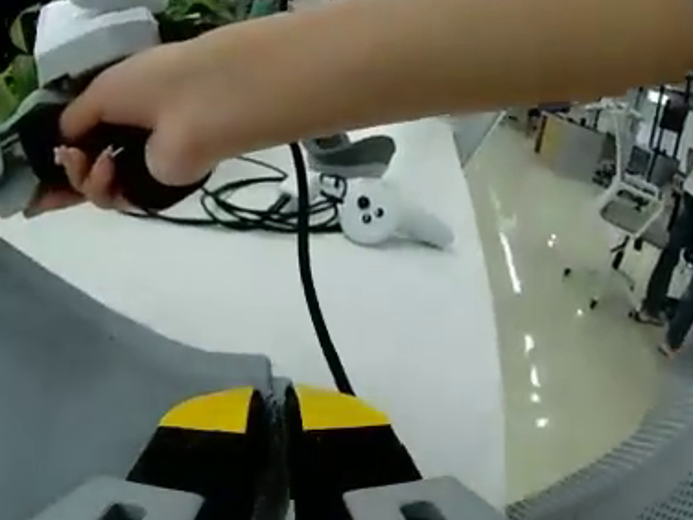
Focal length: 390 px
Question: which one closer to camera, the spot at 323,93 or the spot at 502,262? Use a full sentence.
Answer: Of the spot at 502,262 and the spot at 323,93, the one nearer the lens is the spot at 323,93.

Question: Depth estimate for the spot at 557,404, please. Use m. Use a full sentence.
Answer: The depth of the spot at 557,404 is 1.370 metres.

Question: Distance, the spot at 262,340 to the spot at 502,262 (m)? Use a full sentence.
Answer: Measured point to point, the spot at 262,340 and the spot at 502,262 are 2.308 metres apart.

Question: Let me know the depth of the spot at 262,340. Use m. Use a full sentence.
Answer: The spot at 262,340 sits 0.285 metres from the camera.

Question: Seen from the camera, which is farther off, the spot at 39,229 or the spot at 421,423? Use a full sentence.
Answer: Between the spot at 39,229 and the spot at 421,423, the one lying at greater depth is the spot at 39,229.

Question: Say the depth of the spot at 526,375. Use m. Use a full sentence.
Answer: The spot at 526,375 is at a depth of 1.514 metres.

